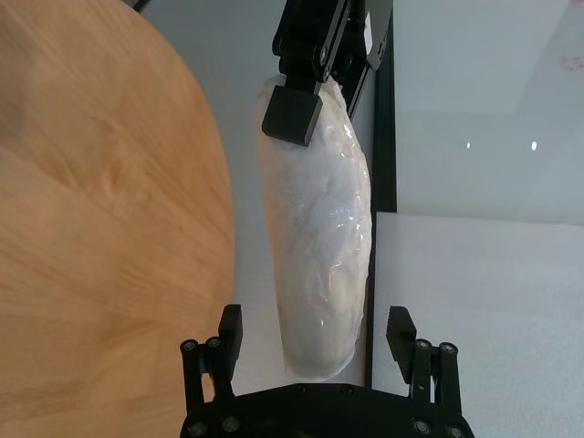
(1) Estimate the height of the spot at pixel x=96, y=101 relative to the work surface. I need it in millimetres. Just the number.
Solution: 0
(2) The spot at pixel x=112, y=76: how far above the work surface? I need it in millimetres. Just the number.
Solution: 0
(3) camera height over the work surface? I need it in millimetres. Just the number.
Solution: 202
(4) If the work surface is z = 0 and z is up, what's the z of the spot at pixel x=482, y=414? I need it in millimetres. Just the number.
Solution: 413
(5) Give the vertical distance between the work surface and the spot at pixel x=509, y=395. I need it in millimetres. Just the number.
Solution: 457
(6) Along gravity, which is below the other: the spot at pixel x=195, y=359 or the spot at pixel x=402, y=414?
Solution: spot at pixel x=195, y=359
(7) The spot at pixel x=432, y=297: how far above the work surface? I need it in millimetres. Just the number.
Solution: 354
